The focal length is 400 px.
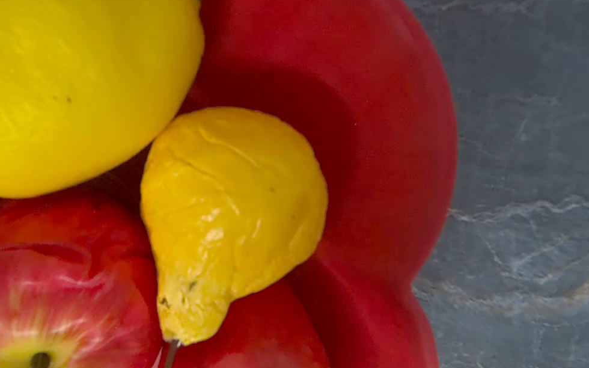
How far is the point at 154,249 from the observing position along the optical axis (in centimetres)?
9.8

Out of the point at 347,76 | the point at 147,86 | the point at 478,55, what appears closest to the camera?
the point at 147,86

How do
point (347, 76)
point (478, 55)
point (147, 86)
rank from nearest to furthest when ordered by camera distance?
point (147, 86)
point (347, 76)
point (478, 55)

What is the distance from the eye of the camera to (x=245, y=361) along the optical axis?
0.11 m

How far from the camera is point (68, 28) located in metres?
0.08

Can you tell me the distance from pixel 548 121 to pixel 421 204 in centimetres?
8.2

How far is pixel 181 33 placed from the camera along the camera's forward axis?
0.316 feet

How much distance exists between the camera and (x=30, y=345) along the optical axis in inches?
3.47

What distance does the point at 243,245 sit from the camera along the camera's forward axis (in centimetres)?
9.5

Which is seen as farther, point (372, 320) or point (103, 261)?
point (372, 320)

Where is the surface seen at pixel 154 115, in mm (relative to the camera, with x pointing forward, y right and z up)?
(97, -35, 16)

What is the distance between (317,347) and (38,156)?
0.303ft

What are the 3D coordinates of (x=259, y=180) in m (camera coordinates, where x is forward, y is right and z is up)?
(0.097, -0.009, 0.000)

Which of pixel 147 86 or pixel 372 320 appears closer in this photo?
pixel 147 86

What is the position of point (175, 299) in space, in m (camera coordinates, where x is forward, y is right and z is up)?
(0.093, -0.029, -0.026)

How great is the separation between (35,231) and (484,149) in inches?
6.08

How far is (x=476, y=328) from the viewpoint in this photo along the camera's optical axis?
17.9cm

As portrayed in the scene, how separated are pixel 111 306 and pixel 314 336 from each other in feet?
0.20

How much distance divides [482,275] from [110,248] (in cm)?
14.6

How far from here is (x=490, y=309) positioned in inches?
7.01

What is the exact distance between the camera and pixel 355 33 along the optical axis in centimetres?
10.5

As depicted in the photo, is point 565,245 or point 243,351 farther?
point 565,245
